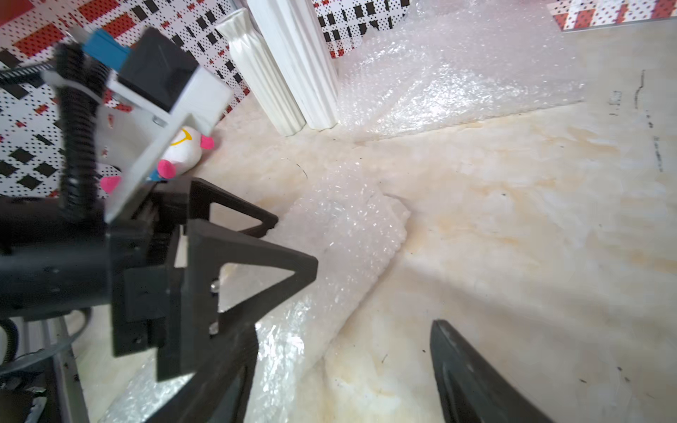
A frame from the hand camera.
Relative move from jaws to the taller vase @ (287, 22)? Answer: left 73 mm; up 152 mm; forward 315 mm
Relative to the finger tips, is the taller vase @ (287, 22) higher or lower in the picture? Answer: higher
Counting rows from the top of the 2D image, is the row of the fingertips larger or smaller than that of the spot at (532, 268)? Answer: larger
